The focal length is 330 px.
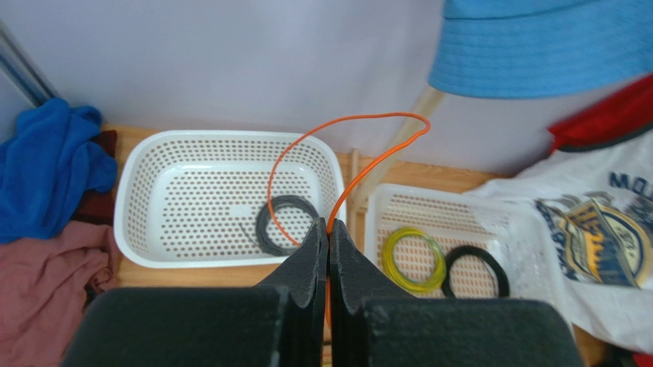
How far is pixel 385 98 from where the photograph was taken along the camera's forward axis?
0.57 meters

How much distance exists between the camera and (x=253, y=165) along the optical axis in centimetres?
65.6

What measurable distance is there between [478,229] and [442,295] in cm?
15.9

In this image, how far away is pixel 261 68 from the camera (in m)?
0.52

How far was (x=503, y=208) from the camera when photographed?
621mm

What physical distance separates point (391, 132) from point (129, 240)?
488 mm

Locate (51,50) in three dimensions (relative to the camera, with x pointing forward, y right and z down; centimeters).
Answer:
(49.2, -42.1, -20.5)

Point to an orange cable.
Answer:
(350, 118)

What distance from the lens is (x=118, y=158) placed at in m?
0.62

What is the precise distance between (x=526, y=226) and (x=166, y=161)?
689 millimetres

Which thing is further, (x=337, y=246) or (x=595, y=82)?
(x=595, y=82)

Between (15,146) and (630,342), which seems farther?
(630,342)

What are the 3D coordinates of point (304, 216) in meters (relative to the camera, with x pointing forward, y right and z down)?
(0.636, -0.051, 0.057)

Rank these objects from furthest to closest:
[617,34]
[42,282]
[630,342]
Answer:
[630,342] → [42,282] → [617,34]

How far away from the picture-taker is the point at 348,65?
0.51 metres

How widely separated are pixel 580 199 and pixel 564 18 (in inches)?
20.68

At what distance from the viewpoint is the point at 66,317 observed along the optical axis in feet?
1.47

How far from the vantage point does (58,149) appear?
508mm
